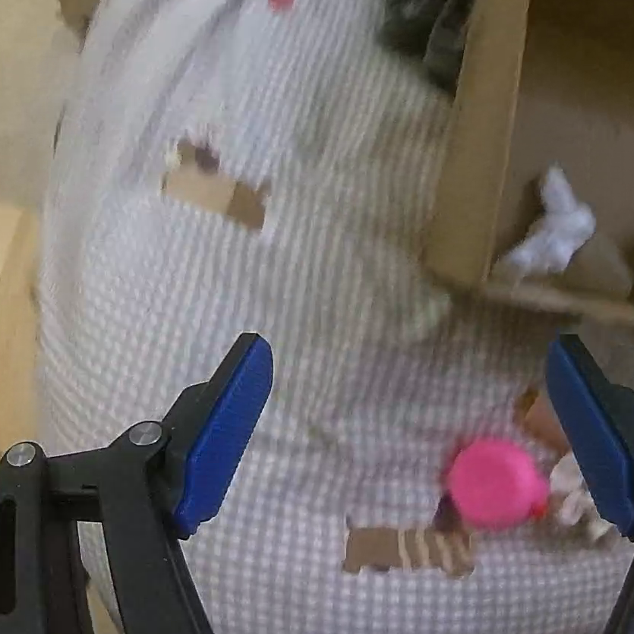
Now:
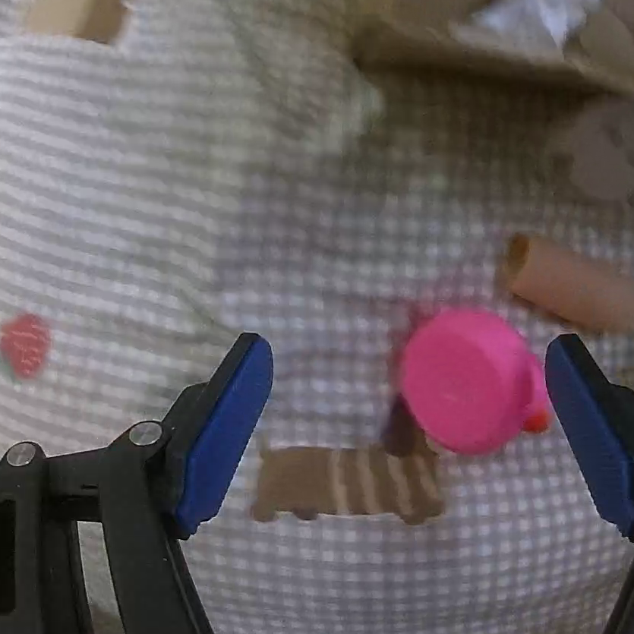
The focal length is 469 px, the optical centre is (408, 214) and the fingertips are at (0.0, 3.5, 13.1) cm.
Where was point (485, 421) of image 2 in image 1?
[505, 506]
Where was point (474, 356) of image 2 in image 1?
[499, 465]
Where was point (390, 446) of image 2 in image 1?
[438, 526]
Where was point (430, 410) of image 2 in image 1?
[467, 498]
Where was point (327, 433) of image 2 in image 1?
[397, 516]
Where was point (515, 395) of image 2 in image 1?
[525, 490]
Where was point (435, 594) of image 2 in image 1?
[465, 629]
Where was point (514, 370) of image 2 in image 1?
[525, 474]
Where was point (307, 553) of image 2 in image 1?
[379, 596]
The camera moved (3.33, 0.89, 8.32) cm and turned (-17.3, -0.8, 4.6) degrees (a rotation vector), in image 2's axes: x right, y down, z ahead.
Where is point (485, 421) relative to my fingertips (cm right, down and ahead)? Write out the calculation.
Same point in image 1: (505, 506)
Lens distortion: too large to triangulate
Depth by eye ≈ 12.8 cm
Right of the camera ≈ 2.3 cm
Down from the camera ≈ 6.1 cm
Offset = (right, down, depth) - fingertips = (2.3, 6.1, 12.8) - (0.0, 3.5, 13.1) = (2.3, 2.6, -0.3) cm
Between the fingers? no
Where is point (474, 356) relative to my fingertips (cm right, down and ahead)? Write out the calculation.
Same point in image 1: (499, 465)
Lens distortion: too large to triangulate
Depth by eye ≈ 13.1 cm
Right of the camera = (x - centre x) × depth / focal length = (474 - 408) × 13.1 / 469 = 1.8 cm
Down from the camera = (y - centre y) × depth / focal length = (356 - 214) × 13.1 / 469 = 4.0 cm
Offset = (right, down, depth) - fingertips = (1.8, 4.0, 13.1) - (0.0, 3.5, 13.1) = (1.8, 0.5, 0.0) cm
Between the fingers? yes
